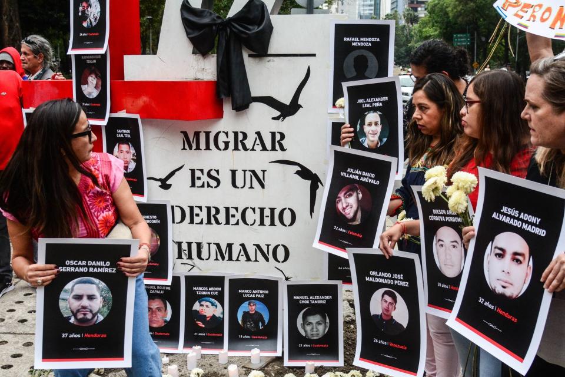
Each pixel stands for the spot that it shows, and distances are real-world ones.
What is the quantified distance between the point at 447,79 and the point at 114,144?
2226mm

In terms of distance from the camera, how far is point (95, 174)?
2.83 m

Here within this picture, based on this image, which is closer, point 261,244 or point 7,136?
point 261,244

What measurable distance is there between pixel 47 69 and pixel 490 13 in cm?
4580

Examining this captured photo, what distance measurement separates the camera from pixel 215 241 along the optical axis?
4266 mm

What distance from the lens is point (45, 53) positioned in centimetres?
628

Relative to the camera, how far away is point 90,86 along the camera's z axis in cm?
420

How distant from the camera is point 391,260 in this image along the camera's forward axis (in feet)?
11.1

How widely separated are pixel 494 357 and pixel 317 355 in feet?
5.92

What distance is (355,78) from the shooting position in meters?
3.79

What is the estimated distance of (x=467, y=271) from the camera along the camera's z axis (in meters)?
2.38

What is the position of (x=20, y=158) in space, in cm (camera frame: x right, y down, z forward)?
(-114, -13, 269)

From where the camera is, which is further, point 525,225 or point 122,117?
point 122,117

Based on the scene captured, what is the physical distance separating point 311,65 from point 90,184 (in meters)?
1.75

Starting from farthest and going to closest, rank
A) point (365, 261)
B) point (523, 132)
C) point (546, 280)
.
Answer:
point (365, 261), point (523, 132), point (546, 280)

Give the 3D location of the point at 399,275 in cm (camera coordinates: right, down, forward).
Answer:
(64, 48, 338)

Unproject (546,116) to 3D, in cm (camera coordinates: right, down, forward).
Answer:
(89, -24, 208)

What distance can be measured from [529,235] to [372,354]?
1.74 m

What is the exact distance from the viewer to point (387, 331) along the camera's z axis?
3543mm

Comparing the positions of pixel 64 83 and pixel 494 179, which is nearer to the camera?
pixel 494 179

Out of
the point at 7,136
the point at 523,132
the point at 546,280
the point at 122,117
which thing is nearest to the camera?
the point at 546,280

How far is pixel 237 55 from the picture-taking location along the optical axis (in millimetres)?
3943

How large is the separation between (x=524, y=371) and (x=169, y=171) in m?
2.77
